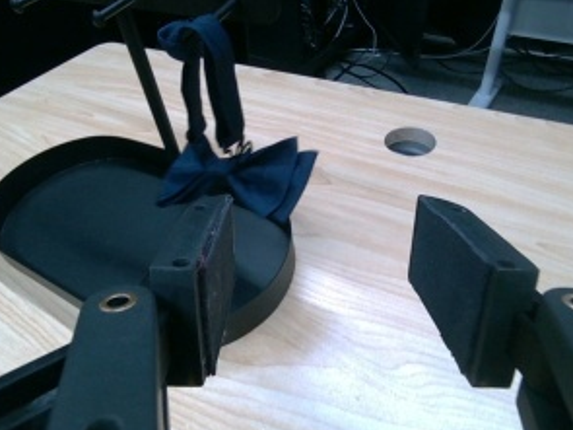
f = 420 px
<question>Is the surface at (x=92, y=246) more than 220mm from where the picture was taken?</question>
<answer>yes</answer>
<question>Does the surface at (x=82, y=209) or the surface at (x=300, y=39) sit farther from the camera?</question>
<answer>the surface at (x=300, y=39)</answer>
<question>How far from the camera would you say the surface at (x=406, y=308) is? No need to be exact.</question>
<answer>roughly 286mm</answer>
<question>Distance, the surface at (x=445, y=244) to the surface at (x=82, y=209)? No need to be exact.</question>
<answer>roughly 380mm</answer>
